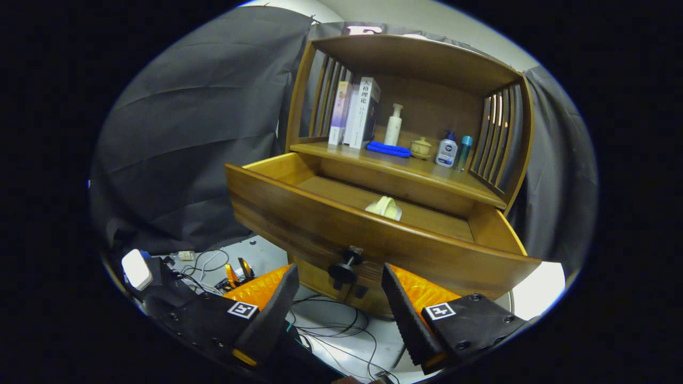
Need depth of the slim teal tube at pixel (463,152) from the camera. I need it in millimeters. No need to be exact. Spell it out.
Four hundred fifty-five millimetres.
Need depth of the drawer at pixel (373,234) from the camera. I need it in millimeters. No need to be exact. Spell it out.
One hundred eighty-eight millimetres.
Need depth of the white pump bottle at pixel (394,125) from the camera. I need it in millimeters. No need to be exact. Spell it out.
Five hundred twenty-eight millimetres.
